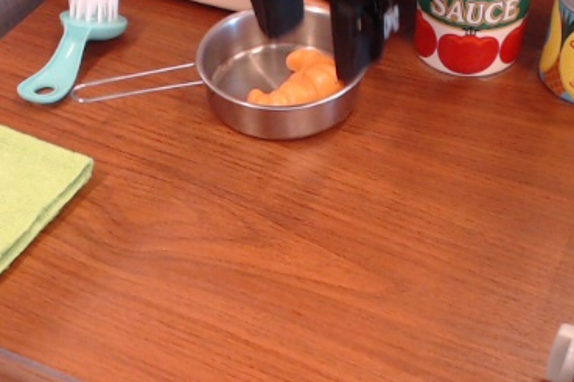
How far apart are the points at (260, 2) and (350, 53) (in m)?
0.064
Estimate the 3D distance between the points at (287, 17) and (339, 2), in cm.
5.9
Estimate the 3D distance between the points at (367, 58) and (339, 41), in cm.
2.8
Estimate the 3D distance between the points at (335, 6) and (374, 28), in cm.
2.6
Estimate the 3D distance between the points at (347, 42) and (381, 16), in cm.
2.3
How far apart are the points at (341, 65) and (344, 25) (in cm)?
3.0
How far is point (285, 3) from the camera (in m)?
0.506
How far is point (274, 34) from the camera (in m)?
0.513
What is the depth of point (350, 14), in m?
0.444
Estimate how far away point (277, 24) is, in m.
0.510
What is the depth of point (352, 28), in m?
0.449
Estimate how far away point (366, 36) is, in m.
0.458
